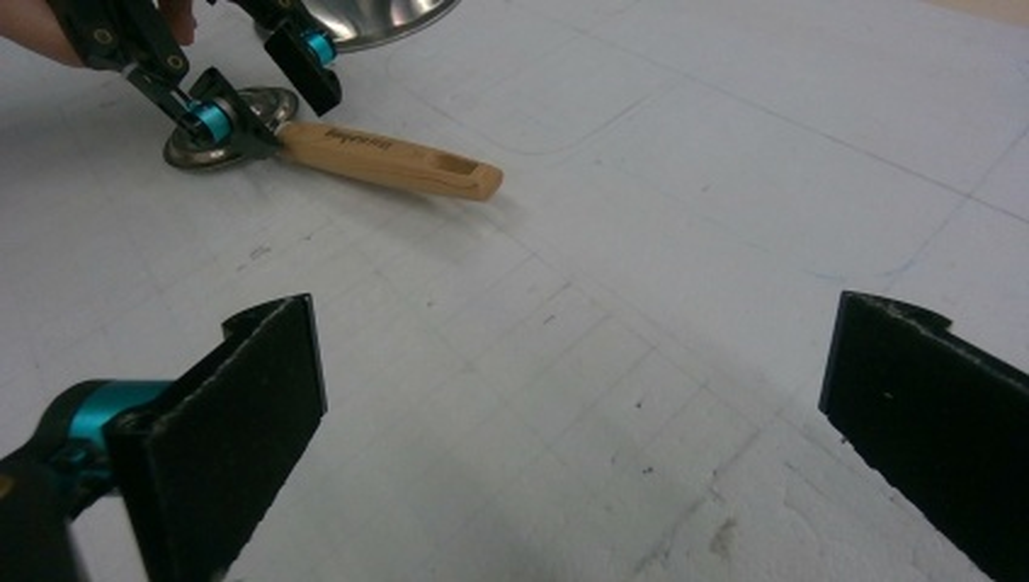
<question>I'm about to grab the wooden handle. How wide is it? A rough figure will do.</question>
<answer>I'd estimate 2 cm.</answer>
